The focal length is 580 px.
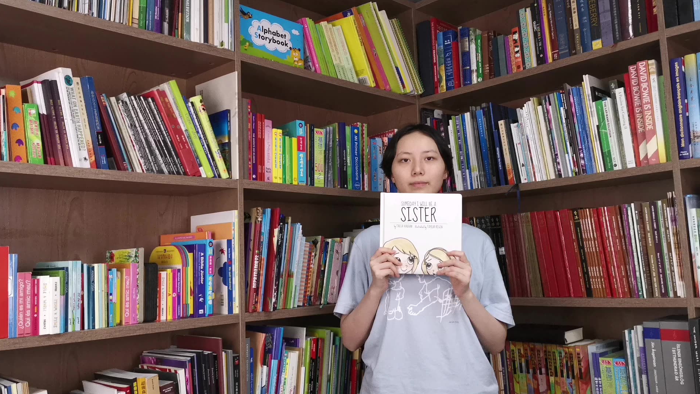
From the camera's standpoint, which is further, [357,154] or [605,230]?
[357,154]

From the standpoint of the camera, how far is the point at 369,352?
1681 mm

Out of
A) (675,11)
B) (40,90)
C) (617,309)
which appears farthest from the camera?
(617,309)

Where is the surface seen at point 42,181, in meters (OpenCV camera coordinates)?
(-0.86, -0.04, 1.62)

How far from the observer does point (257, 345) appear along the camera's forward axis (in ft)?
6.36

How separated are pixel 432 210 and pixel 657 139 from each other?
0.81m

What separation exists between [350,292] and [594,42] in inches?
47.9

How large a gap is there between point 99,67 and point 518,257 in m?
1.61

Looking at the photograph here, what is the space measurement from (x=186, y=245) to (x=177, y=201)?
305 millimetres

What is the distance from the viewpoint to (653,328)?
1.80 metres

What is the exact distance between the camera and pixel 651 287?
6.04ft

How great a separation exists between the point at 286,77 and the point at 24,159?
958 millimetres

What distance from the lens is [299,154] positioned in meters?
2.14

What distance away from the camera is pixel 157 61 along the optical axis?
6.39 ft

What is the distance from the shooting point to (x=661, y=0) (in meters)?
1.86

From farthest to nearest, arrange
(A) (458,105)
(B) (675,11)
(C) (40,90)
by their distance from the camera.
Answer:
(A) (458,105)
(B) (675,11)
(C) (40,90)

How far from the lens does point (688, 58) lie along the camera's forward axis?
5.84 ft

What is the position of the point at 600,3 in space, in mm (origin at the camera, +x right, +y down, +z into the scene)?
(862, -667, 2010)

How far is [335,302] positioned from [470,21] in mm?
1461

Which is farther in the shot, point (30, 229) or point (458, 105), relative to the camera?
point (458, 105)

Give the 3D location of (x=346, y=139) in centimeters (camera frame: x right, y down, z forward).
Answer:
(-2, -23, 231)

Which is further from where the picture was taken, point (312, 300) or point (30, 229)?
point (312, 300)

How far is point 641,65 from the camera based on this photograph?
1.87 m
